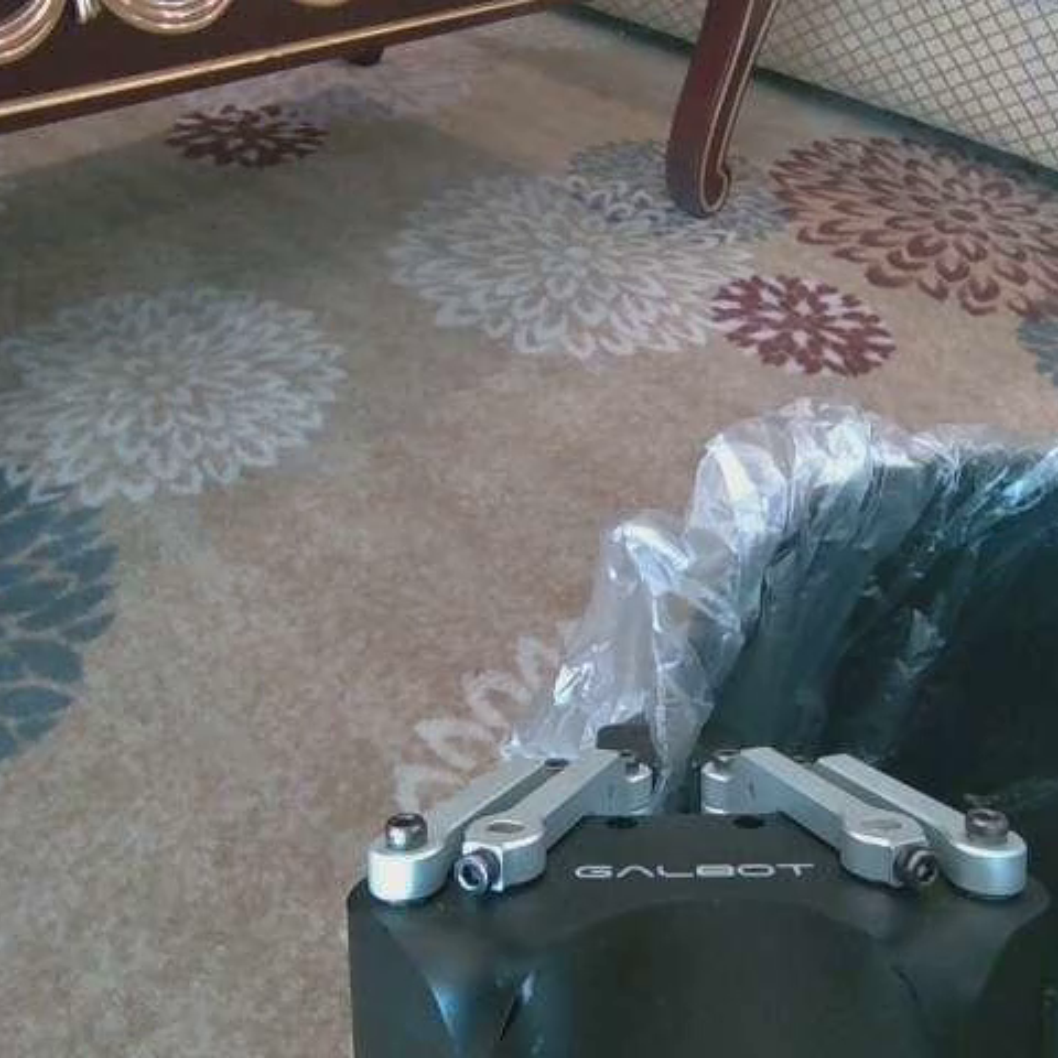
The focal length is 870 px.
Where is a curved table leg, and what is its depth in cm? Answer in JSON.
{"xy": [737, 31], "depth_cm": 101.7}
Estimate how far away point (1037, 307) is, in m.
1.11
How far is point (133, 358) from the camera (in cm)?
83.3
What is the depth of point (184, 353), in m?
0.84
